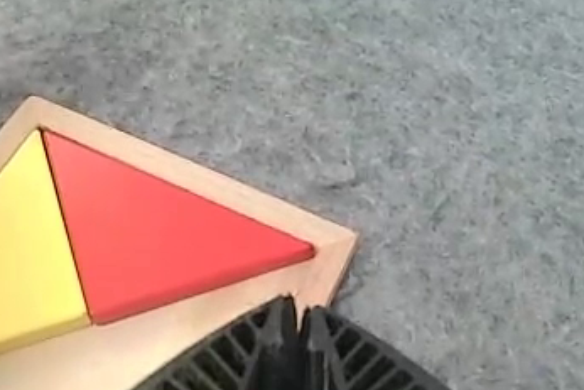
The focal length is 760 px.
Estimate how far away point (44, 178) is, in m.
0.241
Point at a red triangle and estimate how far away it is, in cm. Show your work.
Pixel: (154, 245)
Endpoints: (126, 316), (181, 187)
Size in the image = sqrt((181 - 126)^2 + (316 - 187)^2) = 140 px
Physical size ≈ 4.4 cm
Distance = focal length * physical size / size in the image = 760 * 4.4 / 140 = 23.9 cm
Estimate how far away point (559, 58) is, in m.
0.301
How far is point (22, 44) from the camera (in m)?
0.276
